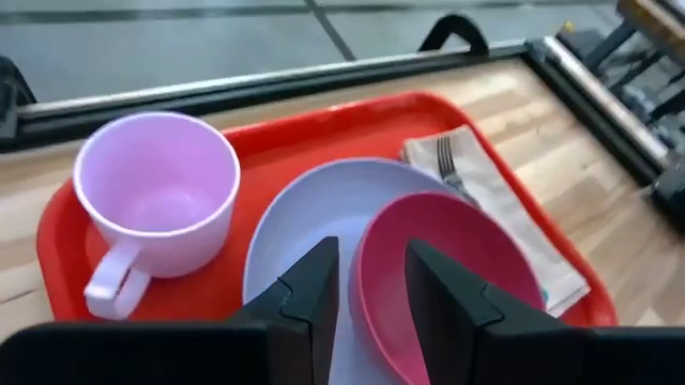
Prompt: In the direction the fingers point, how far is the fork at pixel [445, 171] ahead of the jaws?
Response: 0.31 m in the pointing direction.

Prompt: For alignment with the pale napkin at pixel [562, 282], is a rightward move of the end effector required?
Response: Yes.

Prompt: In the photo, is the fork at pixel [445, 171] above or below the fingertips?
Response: The fork at pixel [445, 171] appears above the fingertips in the photo.

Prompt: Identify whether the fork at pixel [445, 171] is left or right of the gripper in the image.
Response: Pretty sure it's right.

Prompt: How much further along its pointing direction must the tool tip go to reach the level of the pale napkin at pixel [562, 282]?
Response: The pale napkin at pixel [562, 282]: 0.23 m.

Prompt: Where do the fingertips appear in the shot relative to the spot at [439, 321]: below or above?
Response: In the shot, the fingertips are above the spot at [439, 321].

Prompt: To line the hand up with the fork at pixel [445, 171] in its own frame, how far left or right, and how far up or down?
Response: It's 0.11 m to the right and 0.06 m down.

